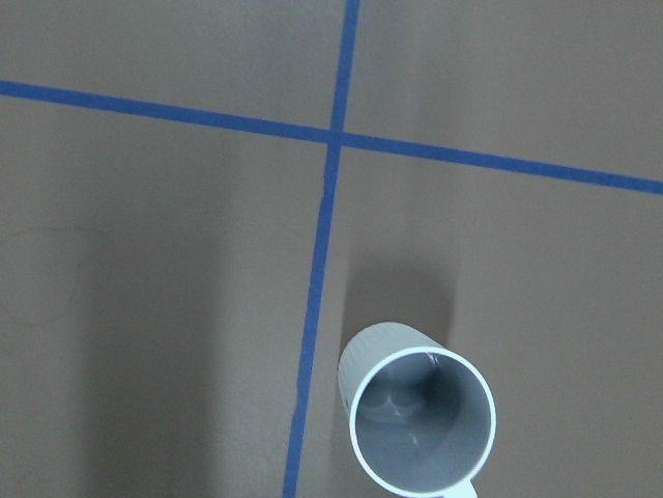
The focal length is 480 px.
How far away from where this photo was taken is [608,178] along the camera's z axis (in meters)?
0.371

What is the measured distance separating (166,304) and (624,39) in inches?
15.76

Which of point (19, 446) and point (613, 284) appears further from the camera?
point (613, 284)

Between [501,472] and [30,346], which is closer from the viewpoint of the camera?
[30,346]

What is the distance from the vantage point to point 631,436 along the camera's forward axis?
37.8cm

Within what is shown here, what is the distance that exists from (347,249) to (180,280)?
12.2cm

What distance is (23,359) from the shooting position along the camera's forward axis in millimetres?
335

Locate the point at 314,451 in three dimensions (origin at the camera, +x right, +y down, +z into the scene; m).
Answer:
(-0.014, 0.151, 0.355)

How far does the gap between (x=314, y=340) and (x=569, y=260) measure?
8.09 inches

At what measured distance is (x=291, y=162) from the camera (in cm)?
34.8

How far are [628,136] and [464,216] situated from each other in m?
0.145

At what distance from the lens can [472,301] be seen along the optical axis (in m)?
0.364

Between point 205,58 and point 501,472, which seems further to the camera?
point 501,472

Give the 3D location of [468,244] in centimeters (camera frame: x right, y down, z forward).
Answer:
(10.3, -0.2, 36.2)

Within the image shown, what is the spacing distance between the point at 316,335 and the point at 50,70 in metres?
0.264

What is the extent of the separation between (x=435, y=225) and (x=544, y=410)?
6.58 inches

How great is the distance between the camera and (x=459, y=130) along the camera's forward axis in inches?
14.15

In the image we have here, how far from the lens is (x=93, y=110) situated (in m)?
0.335

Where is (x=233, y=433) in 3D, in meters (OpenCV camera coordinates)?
(-0.072, 0.135, 0.349)

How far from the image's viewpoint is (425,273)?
0.360 m

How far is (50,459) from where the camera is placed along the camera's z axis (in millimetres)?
338
